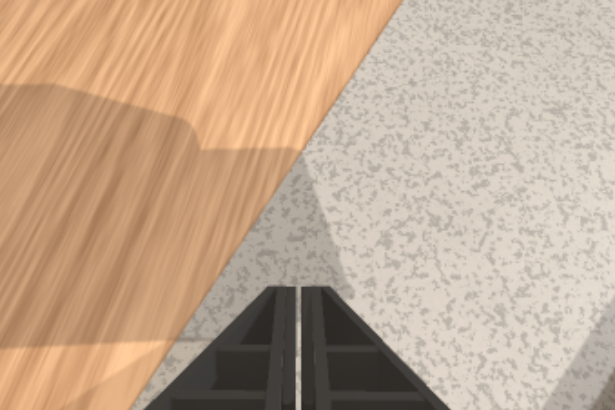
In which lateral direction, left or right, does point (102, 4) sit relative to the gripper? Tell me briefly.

Measured against the claw, point (102, 4) lies left.

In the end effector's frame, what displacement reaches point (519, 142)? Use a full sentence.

From the current fingertip position, point (519, 142) is reached by moving 0.052 m to the right, 0.023 m up and 0.038 m forward.

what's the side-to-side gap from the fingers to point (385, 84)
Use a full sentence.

The side offset from the fingertips to point (385, 84) works out to 0.022 m to the right.

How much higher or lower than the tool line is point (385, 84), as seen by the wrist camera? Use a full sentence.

The gripper-frame vertical offset from the gripper line to point (385, 84) comes out to 0.036 m up.

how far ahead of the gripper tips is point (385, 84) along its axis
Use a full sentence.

In the gripper's forward direction, the gap from the tips to point (385, 84) measures 0.048 m.

